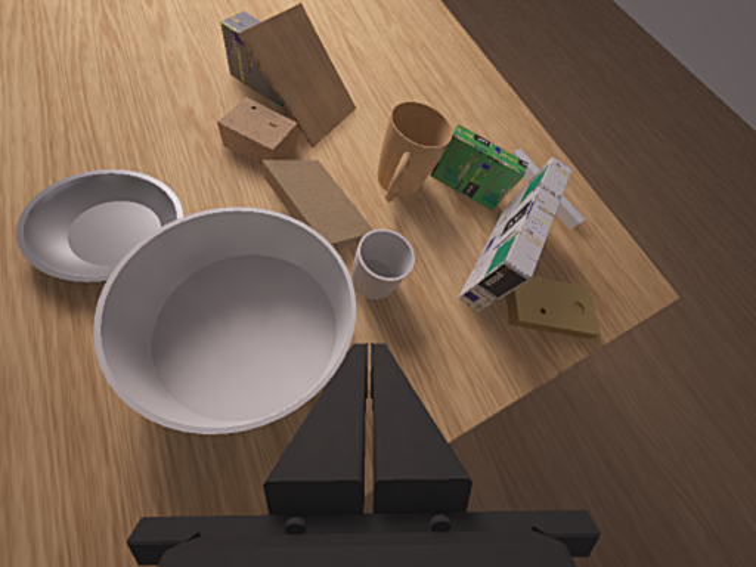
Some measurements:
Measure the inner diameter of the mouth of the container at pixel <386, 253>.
0.052 m.

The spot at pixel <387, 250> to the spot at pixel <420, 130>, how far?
0.173 m.

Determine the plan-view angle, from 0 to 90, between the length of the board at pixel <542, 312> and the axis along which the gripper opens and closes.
5 degrees.

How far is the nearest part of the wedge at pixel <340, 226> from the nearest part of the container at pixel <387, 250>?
0.024 m.

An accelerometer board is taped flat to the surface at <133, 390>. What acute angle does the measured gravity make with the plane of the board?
4 degrees.

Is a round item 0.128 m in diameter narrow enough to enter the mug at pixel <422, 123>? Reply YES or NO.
NO.

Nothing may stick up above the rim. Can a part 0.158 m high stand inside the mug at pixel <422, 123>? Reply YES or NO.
NO.

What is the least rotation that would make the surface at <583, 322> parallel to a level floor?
1 degree.

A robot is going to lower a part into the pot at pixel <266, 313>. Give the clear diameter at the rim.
0.164 m.

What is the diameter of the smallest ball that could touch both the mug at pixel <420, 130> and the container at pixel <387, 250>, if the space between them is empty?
0.056 m.

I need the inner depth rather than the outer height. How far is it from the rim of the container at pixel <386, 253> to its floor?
0.053 m.

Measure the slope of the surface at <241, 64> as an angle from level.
90 degrees.

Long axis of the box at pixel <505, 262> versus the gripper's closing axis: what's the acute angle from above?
58 degrees.

